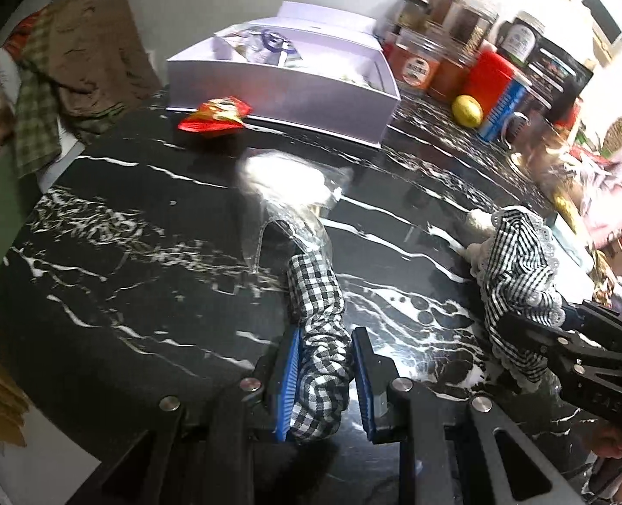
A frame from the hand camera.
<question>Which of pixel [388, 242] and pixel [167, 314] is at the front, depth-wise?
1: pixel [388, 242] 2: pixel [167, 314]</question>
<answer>2</answer>
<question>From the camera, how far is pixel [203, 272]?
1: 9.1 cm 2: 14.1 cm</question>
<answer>2</answer>
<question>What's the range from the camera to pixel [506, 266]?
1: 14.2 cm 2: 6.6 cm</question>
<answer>1</answer>
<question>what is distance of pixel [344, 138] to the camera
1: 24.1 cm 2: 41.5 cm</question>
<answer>1</answer>
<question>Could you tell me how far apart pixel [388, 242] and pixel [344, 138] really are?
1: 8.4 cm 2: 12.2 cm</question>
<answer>2</answer>
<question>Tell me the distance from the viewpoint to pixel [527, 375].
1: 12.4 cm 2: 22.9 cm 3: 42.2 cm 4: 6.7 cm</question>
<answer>1</answer>
